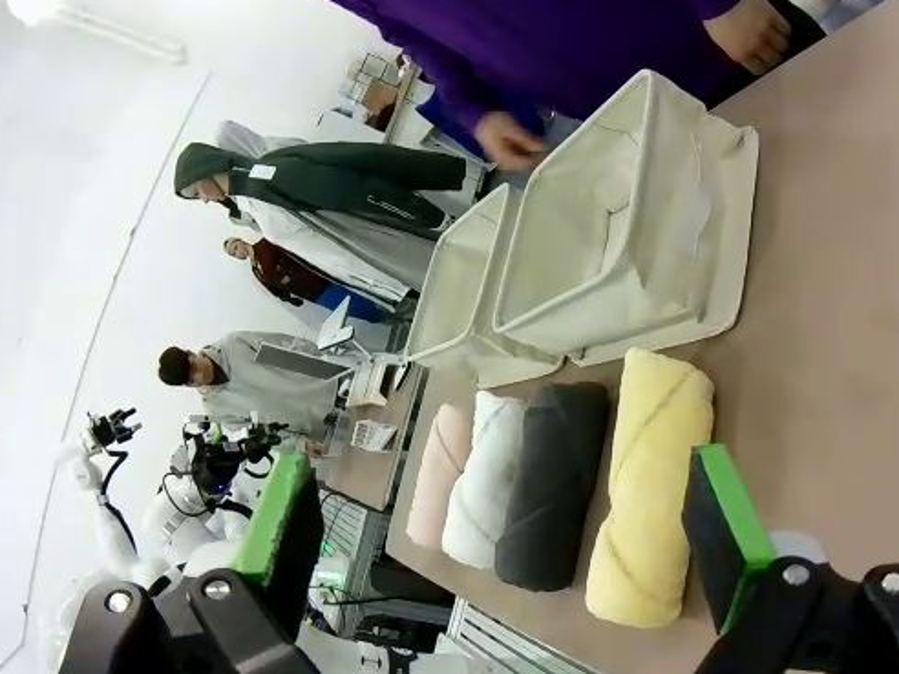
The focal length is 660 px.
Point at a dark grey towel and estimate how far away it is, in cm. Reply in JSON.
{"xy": [539, 545], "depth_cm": 61.7}
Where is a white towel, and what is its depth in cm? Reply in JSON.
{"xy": [479, 503], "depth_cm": 75.1}
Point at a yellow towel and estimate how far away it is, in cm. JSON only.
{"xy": [636, 572], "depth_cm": 46.6}
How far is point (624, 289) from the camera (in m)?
0.55
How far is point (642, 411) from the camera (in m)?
0.52
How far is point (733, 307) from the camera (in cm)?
55.4
